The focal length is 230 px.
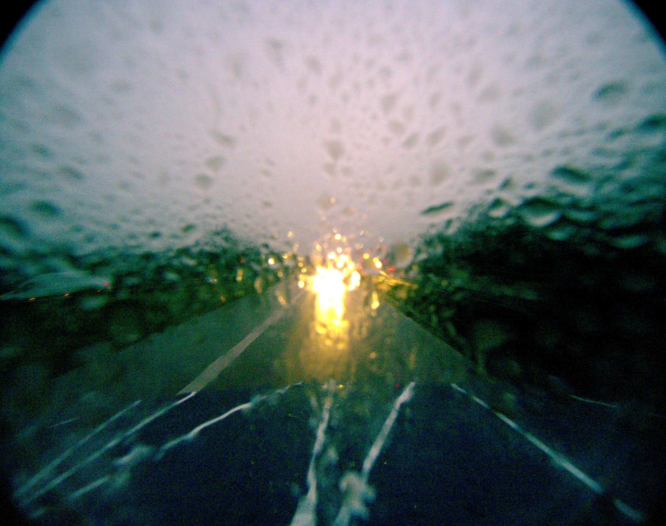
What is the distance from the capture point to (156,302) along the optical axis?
13.0 meters

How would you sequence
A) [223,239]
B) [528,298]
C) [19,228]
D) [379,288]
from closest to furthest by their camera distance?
[528,298]
[379,288]
[19,228]
[223,239]

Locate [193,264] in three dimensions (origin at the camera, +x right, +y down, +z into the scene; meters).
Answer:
(-20.37, -0.21, 33.91)

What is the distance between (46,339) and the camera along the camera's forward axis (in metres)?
6.17

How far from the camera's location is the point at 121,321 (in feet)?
27.9

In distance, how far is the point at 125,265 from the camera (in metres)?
32.8

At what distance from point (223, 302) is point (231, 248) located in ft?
95.7

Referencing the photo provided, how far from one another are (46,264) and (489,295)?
46.4 metres

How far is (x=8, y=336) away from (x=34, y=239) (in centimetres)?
3210

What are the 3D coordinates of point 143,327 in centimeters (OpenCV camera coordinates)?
(-588, 191, 721)

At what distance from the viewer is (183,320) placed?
25.3 feet

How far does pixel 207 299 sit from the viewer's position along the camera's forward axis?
1359cm

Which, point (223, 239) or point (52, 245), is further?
point (223, 239)

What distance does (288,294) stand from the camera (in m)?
13.7

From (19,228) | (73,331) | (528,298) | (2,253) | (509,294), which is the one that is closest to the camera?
(73,331)

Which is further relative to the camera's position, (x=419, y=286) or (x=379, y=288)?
(x=379, y=288)

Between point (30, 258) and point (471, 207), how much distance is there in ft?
203

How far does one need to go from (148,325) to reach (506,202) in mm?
45947

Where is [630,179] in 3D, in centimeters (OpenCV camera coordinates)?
(2360, -687, 1864)

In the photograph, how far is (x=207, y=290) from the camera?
55.9 ft

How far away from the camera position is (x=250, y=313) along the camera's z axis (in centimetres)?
842

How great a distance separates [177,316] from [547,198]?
4709 centimetres
